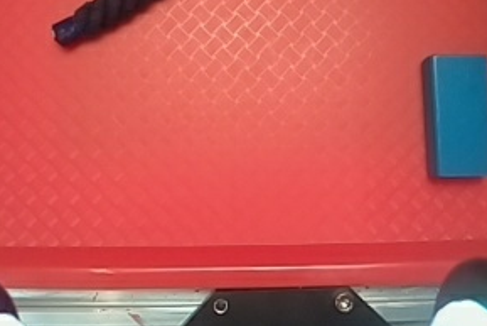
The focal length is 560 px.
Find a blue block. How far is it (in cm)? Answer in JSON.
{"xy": [457, 117], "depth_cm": 28.7}
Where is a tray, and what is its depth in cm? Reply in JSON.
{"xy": [199, 255], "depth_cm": 28.5}
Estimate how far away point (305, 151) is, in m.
0.299
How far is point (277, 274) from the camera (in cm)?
27.3
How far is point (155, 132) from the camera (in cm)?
29.9
